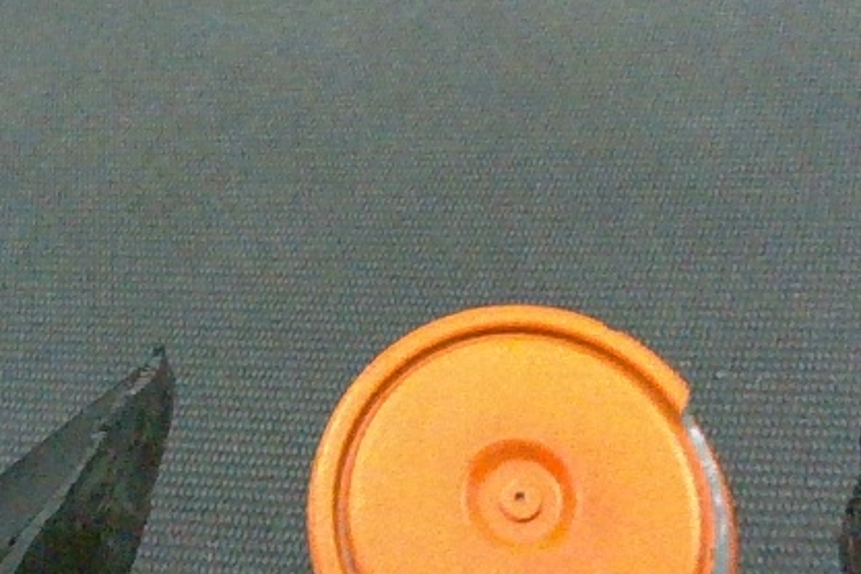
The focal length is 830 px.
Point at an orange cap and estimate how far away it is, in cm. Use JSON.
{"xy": [521, 521], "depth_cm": 8.5}
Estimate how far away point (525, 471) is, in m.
0.087
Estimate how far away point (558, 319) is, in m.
0.094
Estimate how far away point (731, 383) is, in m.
0.176
